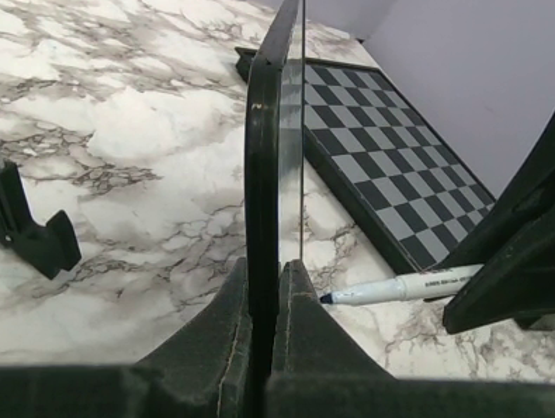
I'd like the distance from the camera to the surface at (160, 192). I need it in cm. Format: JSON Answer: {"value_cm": 40.1}
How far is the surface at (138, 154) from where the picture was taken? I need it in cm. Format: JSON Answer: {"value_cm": 41.5}
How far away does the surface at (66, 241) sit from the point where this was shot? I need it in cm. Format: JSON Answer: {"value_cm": 30.7}
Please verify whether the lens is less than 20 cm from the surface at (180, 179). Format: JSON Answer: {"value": false}
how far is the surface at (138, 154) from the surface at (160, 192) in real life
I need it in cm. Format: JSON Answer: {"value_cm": 3.8}
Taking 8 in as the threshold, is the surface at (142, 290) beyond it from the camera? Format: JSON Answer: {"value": true}
